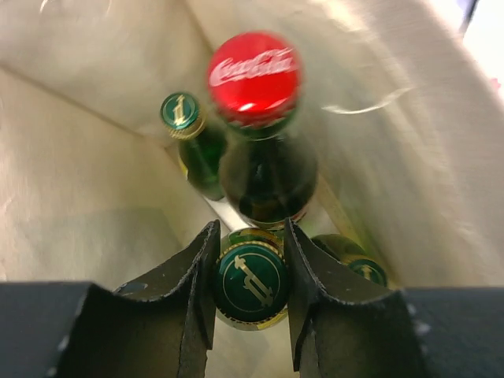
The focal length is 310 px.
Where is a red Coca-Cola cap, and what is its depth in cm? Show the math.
Pixel: (254, 75)
Opposite edges: (254, 32), (254, 126)
Size in the image = 126 - 32 = 94 px
True size ≈ 2.6 cm
Depth = focal length * true size / size in the image = 310 * 2.6 / 94 = 8.6 cm
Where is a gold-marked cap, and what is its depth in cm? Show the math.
Pixel: (183, 116)
Opposite edges: (171, 94), (194, 136)
Size in the image = sqrt((194 - 171)^2 + (136 - 94)^2) = 48 px
True size ≈ 2.9 cm
Depth = focal length * true size / size in the image = 310 * 2.9 / 48 = 18.7 cm
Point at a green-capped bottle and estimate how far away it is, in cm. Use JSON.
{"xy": [250, 279], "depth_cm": 11.2}
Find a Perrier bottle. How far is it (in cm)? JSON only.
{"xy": [201, 142], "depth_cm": 21.6}
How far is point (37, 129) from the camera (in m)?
0.16
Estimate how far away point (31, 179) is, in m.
0.15
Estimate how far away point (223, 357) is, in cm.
23.6
